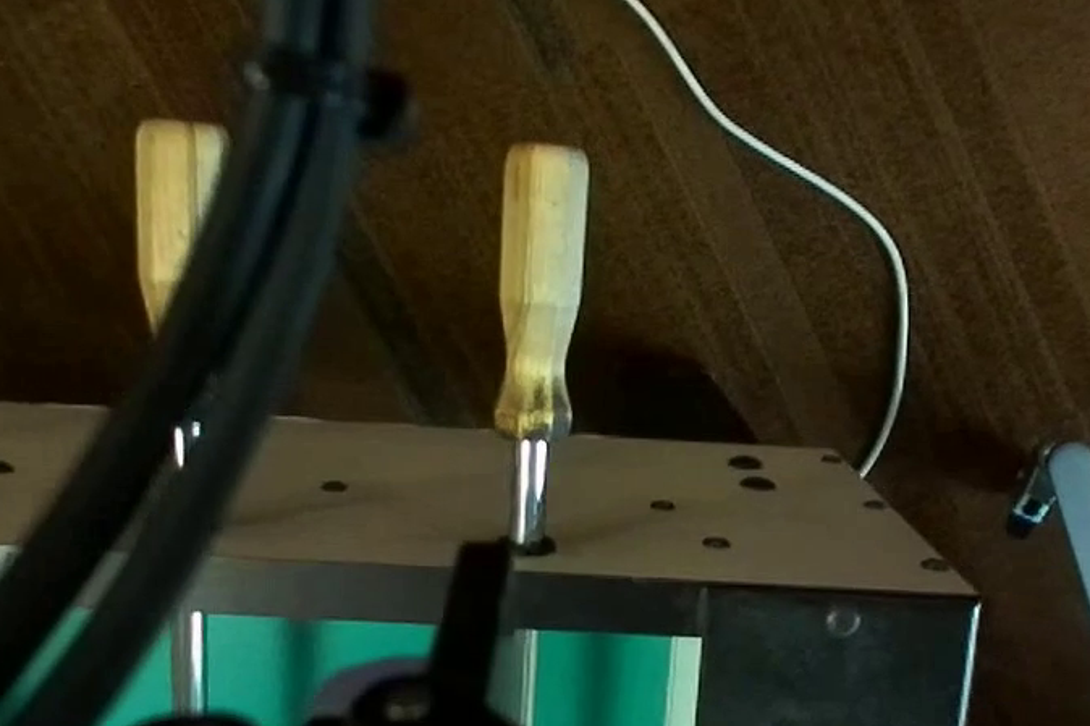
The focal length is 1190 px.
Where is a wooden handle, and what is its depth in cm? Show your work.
Location: (544, 168)
Opposite edges: (536, 438), (547, 144)
Size in pixels = √((547 - 536)² + (438 - 144)²) = 294 px
Physical size ≈ 12.3 cm
Distance from the camera = focal length · physical size / size in pixels = 1190 · 12.3 / 294 = 49.8 cm
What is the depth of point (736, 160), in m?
1.34
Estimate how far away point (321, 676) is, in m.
0.57
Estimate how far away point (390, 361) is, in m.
1.37
